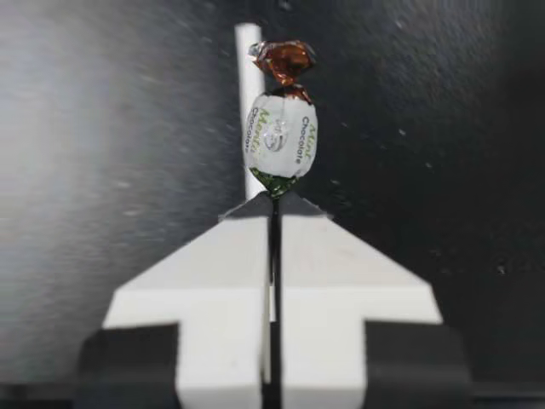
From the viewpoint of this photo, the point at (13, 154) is 27.0 centimetres away.
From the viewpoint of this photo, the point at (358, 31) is 26.5 centimetres away.
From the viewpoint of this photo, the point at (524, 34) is 26.5 centimetres away.
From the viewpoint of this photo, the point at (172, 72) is 26.6 centimetres away.
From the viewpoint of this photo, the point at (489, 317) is 27.6 centimetres away.
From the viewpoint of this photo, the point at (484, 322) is 27.6 centimetres away.
